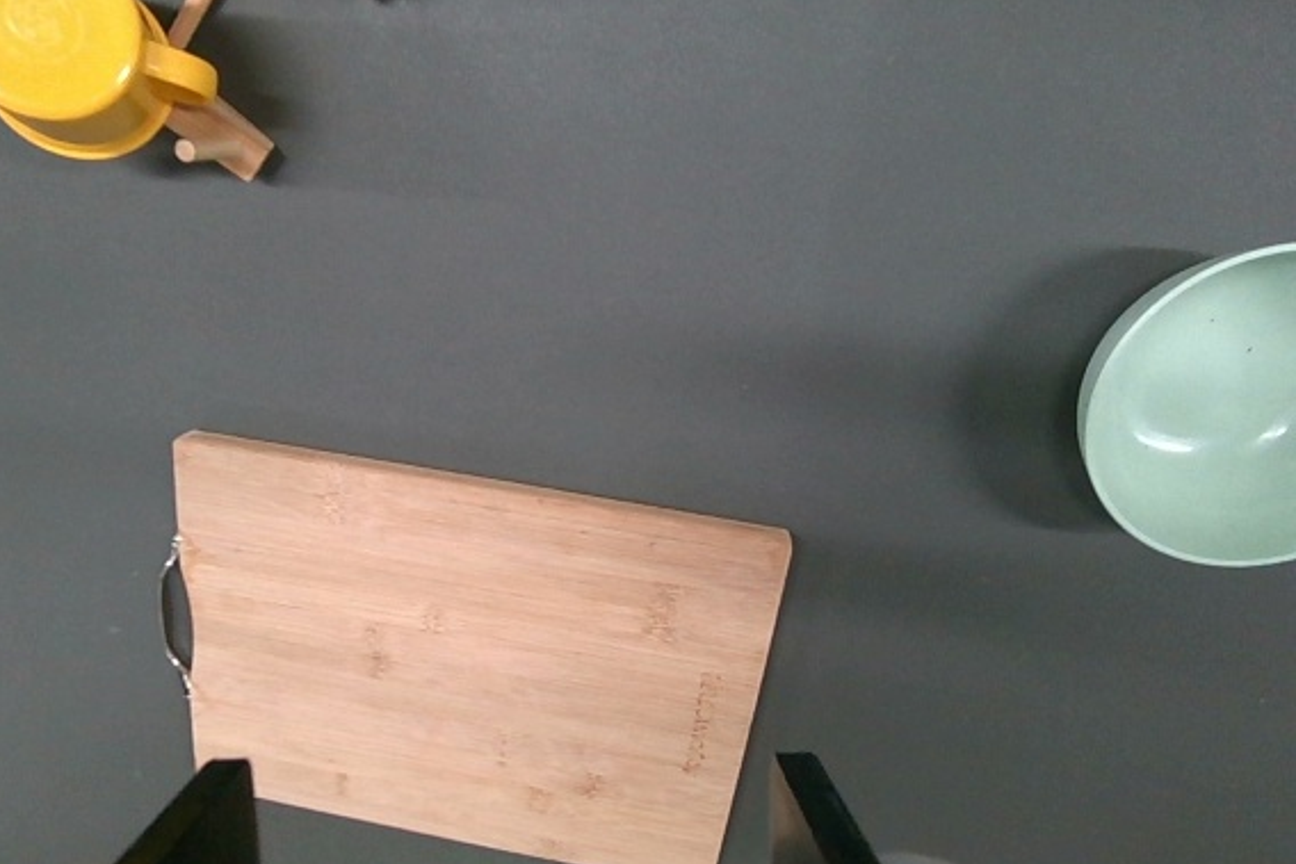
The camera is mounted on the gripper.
[request] Would the test x < width / 2 evaluate to true for the mint-green bowl at pixel 1187,400?
[reply] No
[request] Which border of the image, right or left, is farther from the mint-green bowl at pixel 1187,400?
[reply] Left
